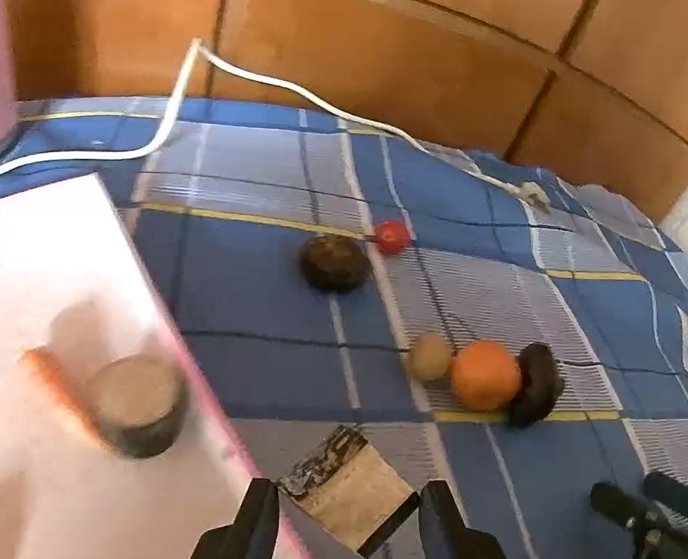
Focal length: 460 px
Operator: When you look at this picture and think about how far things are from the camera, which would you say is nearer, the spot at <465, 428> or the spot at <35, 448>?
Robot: spot at <35, 448>
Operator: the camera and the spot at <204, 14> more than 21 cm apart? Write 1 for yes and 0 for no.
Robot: 1
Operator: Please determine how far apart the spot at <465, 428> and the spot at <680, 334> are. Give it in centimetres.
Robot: 32.5
